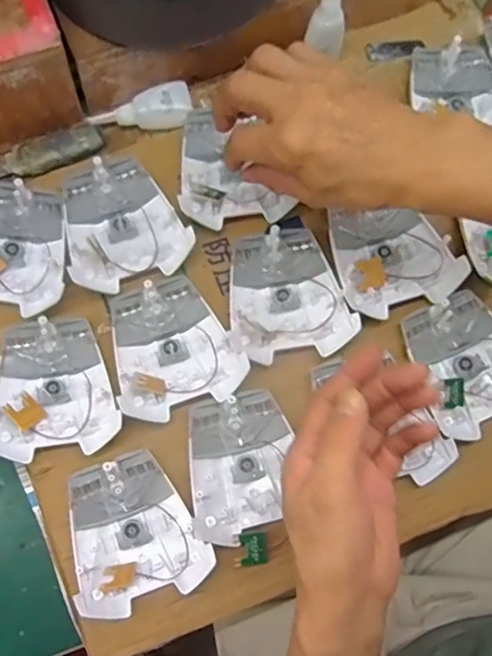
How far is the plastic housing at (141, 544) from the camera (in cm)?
42.2
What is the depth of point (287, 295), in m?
0.45
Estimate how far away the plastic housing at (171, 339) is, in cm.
44.7
